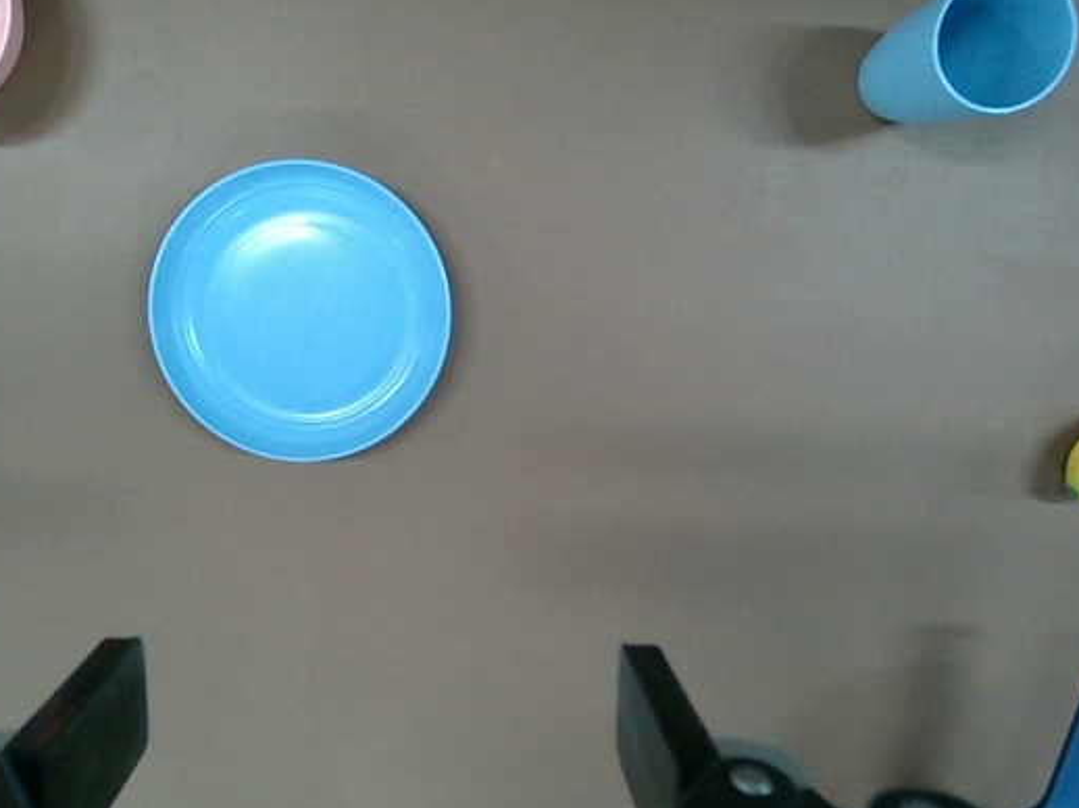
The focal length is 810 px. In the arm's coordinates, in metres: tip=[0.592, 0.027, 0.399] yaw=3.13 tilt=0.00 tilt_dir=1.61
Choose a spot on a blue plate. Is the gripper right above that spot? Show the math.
Blue plate: pixel (300, 294)
Spot straight below the gripper: (421, 393)
Error right in the image ≈ -0.080 m
Error up in the image ≈ 0.066 m
Image right, in the arm's axes = (cos(yaw), sin(yaw)) = (cos(3.13), sin(3.13)) = (-1.000, 0.012)
Image up, in the arm's axes = (-sin(yaw), cos(yaw)) = (-0.012, -1.000)
Move = error right · image right + error up · image up = -0.080 · (-1.000, 0.012) + 0.066 · (-0.012, -1.000) = (0.079, -0.067) m
Target = tip + move = (0.592, 0.027) + (0.079, -0.067) = (0.671, -0.040) m
Length of the move = √(0.079² + (-0.067)²) = 0.104 m
Lined up (within 0.02 m)? 0.104 ≥ 0.02, so no
